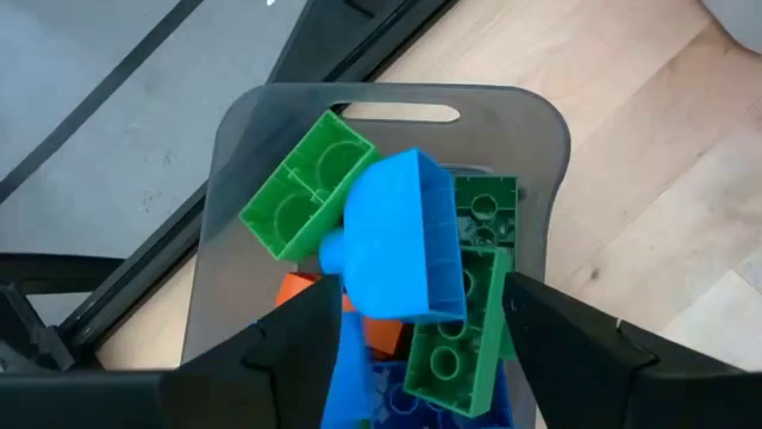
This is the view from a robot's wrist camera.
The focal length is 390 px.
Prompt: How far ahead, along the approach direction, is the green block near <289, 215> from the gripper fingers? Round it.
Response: approximately 0.06 m

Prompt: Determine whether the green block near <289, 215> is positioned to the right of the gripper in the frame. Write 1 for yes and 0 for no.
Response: 0

